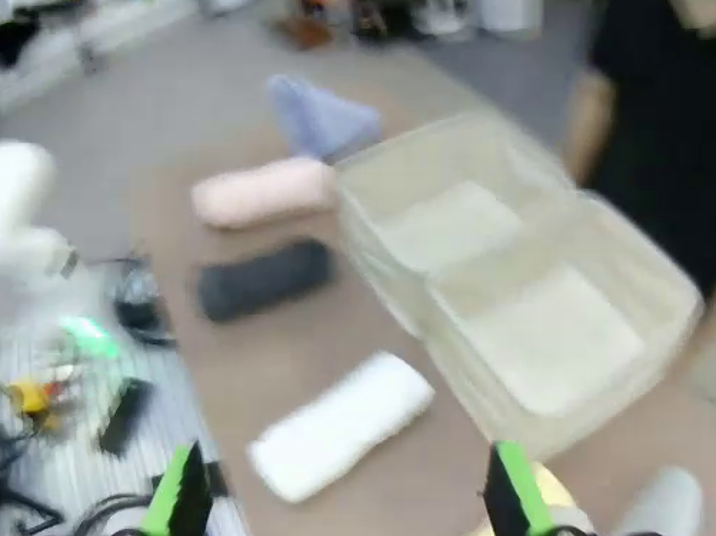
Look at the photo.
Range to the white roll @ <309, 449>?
56.9 cm

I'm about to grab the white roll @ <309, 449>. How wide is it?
8.4 cm

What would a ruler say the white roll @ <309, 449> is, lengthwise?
21.6 cm

